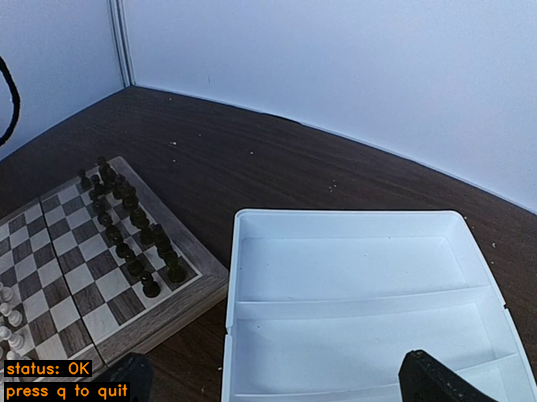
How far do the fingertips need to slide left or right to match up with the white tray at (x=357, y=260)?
Right: 9.1 centimeters
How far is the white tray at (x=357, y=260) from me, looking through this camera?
32.0 centimeters
